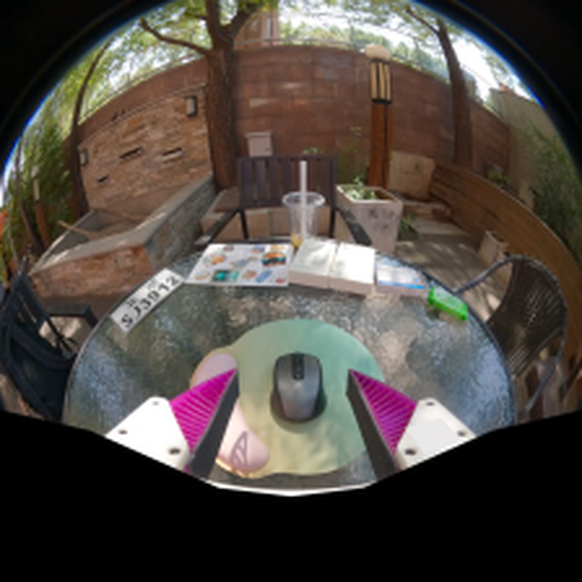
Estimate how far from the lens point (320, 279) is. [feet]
1.3 feet
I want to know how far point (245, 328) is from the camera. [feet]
1.1 feet
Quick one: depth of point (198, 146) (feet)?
7.9 feet
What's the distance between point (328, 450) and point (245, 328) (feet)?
0.7 feet
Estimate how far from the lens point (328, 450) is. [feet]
0.6 feet
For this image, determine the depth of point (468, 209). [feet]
6.9 feet
